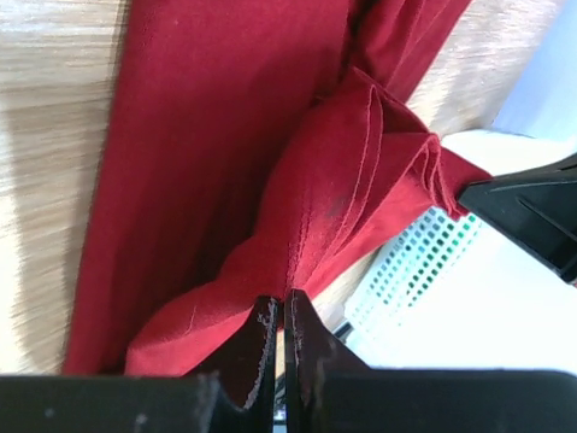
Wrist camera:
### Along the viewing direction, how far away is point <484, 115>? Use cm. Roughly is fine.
~62 cm.

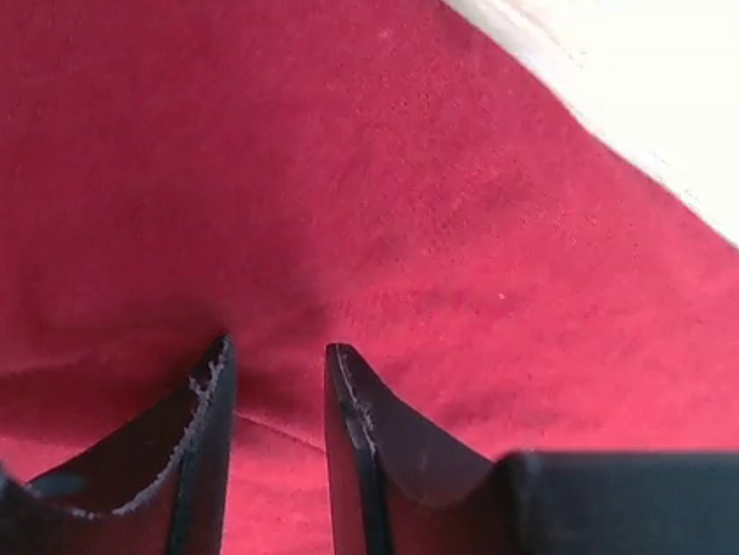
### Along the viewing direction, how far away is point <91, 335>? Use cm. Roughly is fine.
~13 cm.

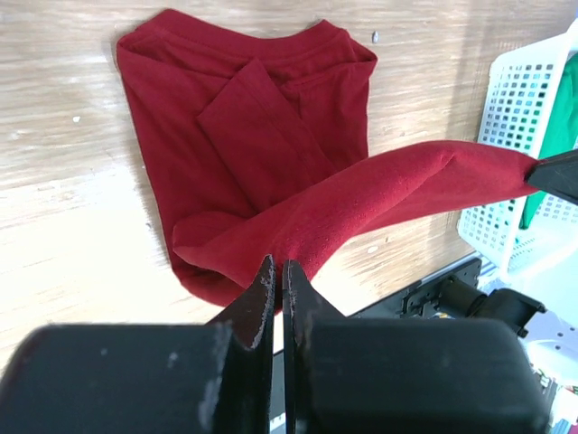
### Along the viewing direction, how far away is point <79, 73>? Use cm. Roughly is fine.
~25 cm.

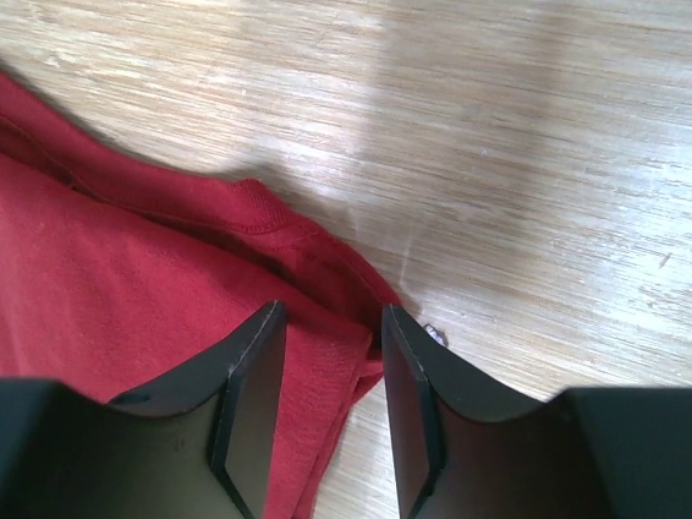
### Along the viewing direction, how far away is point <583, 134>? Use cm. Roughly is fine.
~12 cm.

